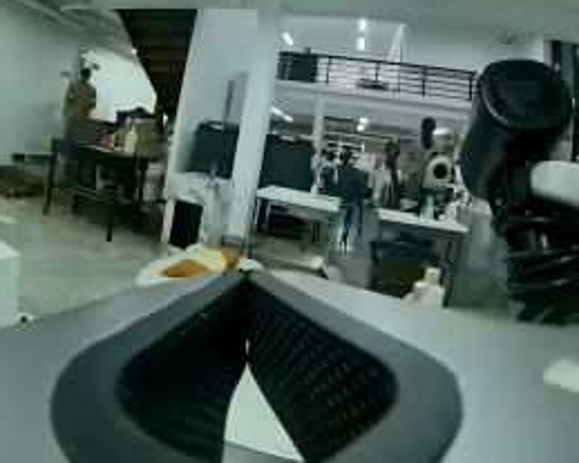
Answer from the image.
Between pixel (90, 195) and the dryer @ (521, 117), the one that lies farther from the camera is pixel (90, 195).
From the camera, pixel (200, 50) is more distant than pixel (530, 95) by 10 ft.
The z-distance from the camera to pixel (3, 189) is 11 ft.
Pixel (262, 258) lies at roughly 10 ft from the camera.
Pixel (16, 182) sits 12 ft from the camera.
